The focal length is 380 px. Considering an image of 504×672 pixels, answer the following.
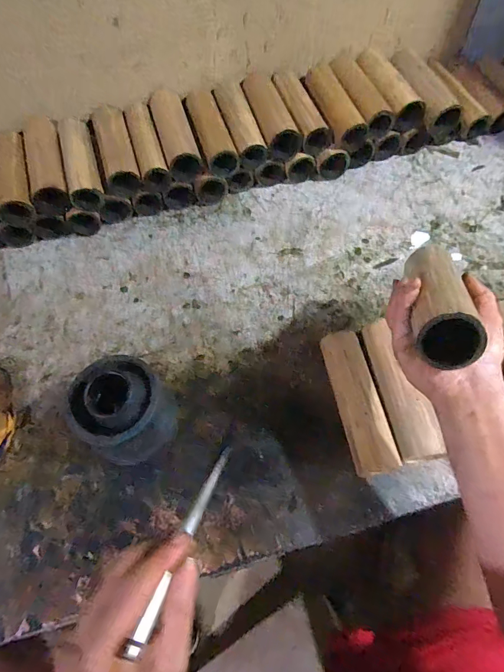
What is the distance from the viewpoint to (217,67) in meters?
0.66

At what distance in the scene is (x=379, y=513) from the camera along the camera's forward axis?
447mm

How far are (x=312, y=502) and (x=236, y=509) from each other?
0.09 meters

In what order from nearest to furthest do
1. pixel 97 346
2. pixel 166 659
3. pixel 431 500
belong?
pixel 166 659 < pixel 431 500 < pixel 97 346

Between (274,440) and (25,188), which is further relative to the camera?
(25,188)

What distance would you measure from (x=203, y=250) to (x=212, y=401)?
0.27m

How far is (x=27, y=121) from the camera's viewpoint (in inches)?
26.07

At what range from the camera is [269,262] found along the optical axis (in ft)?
2.03

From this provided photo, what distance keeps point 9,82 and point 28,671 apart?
823 mm

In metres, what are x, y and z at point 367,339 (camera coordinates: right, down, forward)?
(0.156, 0.005, 0.513)

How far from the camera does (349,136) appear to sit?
2.090ft

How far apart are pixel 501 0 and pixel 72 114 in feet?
2.65

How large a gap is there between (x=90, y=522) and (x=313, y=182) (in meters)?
0.63

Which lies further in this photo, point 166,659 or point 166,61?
point 166,61

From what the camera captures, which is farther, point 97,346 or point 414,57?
point 414,57

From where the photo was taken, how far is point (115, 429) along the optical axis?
0.39 metres

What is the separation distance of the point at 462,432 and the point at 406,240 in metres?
0.40

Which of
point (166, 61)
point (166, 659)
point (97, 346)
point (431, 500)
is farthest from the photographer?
point (166, 61)

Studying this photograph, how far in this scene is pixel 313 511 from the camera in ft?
1.45

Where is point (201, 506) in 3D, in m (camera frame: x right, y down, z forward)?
(-0.041, 0.139, 0.311)

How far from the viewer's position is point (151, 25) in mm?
595

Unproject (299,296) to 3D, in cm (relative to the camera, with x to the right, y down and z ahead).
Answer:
(7.3, -6.1, 58.8)

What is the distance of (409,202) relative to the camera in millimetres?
660
